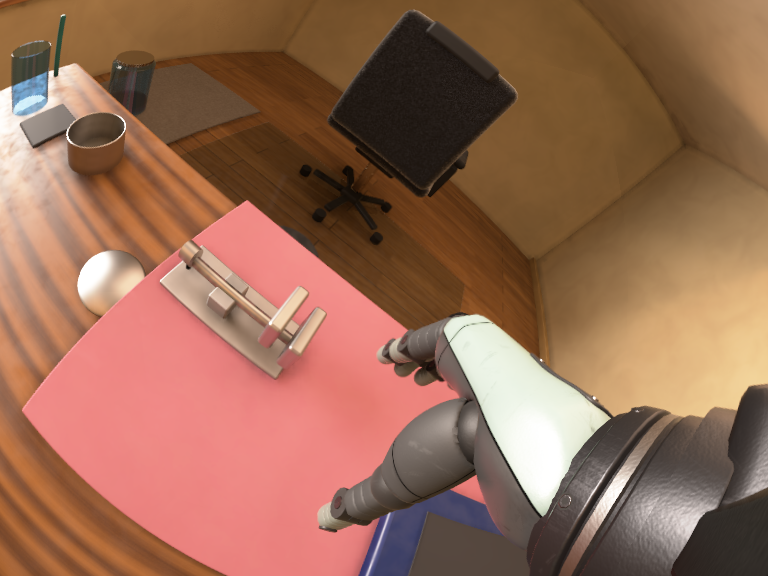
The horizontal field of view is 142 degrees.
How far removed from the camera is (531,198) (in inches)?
130.61

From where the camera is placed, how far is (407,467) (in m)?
0.093

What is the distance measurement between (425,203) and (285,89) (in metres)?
1.748

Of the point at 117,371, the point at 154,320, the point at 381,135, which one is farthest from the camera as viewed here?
the point at 381,135

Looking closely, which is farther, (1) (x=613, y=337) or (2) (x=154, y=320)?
(1) (x=613, y=337)

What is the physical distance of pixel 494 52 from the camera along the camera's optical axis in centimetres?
244.5

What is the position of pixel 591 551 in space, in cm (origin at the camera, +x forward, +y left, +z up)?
(3.5, -4.0, -5.1)

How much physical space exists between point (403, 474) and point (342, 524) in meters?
0.064

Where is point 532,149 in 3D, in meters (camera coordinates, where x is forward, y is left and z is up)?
(2.969, -1.666, 1.554)

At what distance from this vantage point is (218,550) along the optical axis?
207mm

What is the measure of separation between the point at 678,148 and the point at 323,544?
4.455m

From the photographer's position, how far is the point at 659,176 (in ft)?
7.743

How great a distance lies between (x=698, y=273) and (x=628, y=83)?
2179mm

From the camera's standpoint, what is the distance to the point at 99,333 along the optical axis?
0.806 ft

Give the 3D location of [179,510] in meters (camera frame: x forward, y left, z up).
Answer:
(0.210, 0.209, -0.228)

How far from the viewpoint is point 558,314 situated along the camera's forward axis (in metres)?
2.781

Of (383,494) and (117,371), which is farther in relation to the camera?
(117,371)

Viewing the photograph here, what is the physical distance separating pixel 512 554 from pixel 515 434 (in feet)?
1.866

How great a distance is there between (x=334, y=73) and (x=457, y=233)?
243.5 cm

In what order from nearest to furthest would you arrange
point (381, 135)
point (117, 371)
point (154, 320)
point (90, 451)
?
point (90, 451), point (117, 371), point (154, 320), point (381, 135)

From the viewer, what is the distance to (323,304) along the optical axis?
47.5cm

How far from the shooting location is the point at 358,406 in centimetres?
41.5

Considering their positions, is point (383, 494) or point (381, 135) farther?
point (381, 135)
